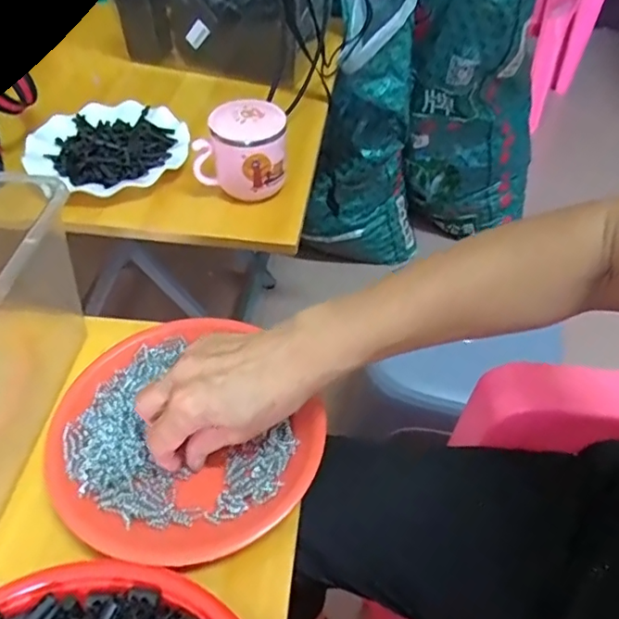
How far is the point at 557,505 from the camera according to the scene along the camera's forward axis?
47.2 centimetres

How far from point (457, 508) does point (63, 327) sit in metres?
0.382

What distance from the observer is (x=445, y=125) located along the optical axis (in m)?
1.033

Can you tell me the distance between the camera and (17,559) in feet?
1.186

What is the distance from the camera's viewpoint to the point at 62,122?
2.182 ft

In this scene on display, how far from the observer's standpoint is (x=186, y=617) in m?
0.323

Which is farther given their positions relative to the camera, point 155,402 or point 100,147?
point 100,147

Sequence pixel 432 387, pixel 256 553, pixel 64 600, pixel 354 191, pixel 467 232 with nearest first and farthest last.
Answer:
pixel 64 600 < pixel 256 553 < pixel 432 387 < pixel 354 191 < pixel 467 232

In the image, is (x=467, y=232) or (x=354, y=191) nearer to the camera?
(x=354, y=191)

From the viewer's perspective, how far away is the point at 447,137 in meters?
1.075

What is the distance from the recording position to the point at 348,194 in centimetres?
108.4

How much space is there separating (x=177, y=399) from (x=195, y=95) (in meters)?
0.575

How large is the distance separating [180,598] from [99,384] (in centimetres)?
17.7

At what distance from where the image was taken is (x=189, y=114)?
2.621ft

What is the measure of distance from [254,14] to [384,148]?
36.7cm

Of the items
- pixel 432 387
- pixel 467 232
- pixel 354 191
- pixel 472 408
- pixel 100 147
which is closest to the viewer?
pixel 472 408

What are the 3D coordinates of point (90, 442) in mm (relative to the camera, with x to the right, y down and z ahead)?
(-157, 95, 395)

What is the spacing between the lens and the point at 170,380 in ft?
1.167

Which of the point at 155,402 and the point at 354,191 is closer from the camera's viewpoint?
the point at 155,402

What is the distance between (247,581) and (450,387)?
1.259 feet

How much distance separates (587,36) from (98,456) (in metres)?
1.867

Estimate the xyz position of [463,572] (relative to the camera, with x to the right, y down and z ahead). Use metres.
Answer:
(0.132, 0.225, 0.473)

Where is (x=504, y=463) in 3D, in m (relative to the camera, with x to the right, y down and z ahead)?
(0.175, 0.139, 0.496)
